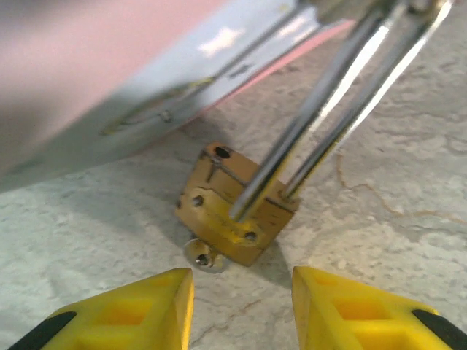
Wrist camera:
Prompt: Camera frame question: should the TCP go up or down to point at the padlock at (235, 210)?
A. down
B. up
Response: B.

Prompt: Is the key at (203, 256) left or right of the robot hand?
A. left
B. right
Response: A.

Prompt: What is the lateral distance, with direction, from the gripper tips to the padlock at (235, 210) in cm?
Response: 0.2cm to the left.

Prompt: Measure how far the key at (203, 256) sits above or below the gripper's centerline in the wrist view. (Unit: cm)
Response: 0.6cm up.

Prompt: How far is it, along the gripper's heading, from the fingertips to the key at (203, 256) in cm?
Response: 0.6cm.

